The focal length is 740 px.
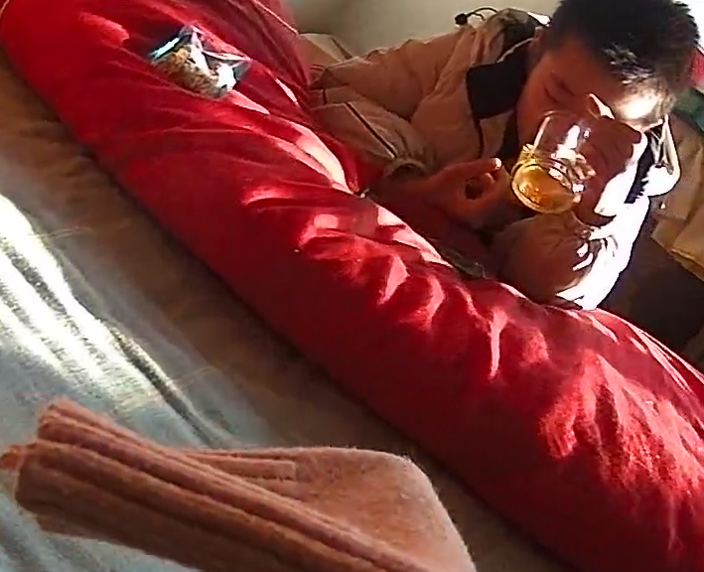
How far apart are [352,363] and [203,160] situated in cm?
20.4

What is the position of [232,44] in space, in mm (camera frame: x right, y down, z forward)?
(-134, -264, 773)

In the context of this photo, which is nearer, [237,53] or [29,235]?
[29,235]

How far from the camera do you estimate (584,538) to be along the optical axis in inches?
19.65

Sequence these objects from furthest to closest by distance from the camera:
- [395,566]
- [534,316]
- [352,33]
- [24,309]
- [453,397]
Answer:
1. [352,33]
2. [534,316]
3. [453,397]
4. [24,309]
5. [395,566]

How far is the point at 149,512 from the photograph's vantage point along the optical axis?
9.3cm

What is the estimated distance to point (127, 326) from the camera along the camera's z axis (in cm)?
47.4

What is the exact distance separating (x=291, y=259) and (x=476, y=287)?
191mm

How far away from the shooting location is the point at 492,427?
1.685ft

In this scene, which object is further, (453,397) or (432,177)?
(432,177)

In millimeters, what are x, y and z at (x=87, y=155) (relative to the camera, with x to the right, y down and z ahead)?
(-237, -122, 629)

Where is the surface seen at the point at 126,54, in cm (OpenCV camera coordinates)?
(-20.6, -21.2, 62.7)

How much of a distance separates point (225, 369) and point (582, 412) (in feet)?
0.874

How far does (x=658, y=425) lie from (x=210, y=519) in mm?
581

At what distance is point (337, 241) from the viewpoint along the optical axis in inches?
22.54

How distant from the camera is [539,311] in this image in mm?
690

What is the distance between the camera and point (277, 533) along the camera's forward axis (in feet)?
0.288

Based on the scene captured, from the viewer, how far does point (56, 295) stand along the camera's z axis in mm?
454

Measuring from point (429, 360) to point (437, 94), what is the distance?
0.480m

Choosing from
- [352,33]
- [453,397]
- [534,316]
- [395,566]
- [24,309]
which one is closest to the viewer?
[395,566]

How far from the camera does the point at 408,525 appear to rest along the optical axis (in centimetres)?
10.0

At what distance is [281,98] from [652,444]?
0.519 metres

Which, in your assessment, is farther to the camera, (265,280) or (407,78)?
(407,78)
